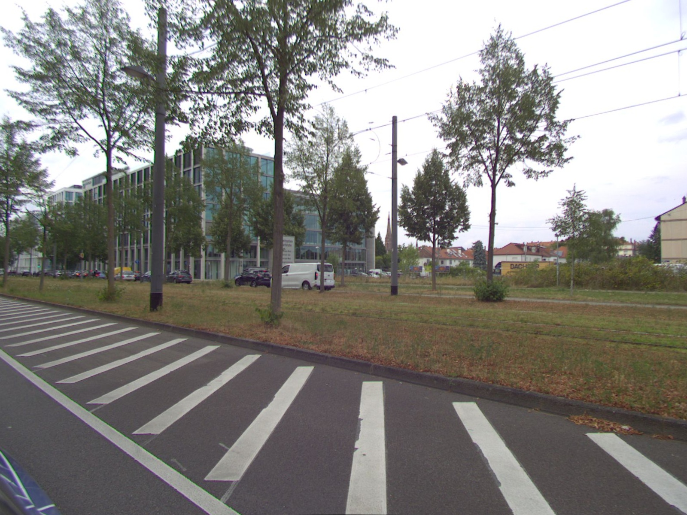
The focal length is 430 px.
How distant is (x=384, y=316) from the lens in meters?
11.6

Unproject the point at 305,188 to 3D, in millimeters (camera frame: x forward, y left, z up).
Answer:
(24234, 2153, 3818)

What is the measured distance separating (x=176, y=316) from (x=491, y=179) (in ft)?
44.1

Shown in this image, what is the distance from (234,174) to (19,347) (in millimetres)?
23175

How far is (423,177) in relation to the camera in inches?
1305

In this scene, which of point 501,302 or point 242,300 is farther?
point 242,300

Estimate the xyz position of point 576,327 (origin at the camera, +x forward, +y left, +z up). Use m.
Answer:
(9.03, -4.96, -1.45)

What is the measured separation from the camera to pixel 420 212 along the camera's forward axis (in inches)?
1297

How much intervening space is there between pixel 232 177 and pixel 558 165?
21.0m

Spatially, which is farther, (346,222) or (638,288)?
(346,222)

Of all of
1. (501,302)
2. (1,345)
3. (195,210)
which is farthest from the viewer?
(195,210)

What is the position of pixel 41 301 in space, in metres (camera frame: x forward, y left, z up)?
(17.66, 12.25, -1.73)

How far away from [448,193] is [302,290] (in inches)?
552

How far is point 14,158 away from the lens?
28661 millimetres

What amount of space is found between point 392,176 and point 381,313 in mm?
10192

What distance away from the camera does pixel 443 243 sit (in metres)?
34.3

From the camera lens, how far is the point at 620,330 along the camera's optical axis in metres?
8.71

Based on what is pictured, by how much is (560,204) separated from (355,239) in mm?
17397

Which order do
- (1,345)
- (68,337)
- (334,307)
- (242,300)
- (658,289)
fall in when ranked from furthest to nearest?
(658,289)
(242,300)
(334,307)
(68,337)
(1,345)

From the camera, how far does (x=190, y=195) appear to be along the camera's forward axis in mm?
37411

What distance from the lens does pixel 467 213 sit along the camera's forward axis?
1285 inches

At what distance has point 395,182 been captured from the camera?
20957mm

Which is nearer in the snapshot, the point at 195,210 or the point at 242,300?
the point at 242,300
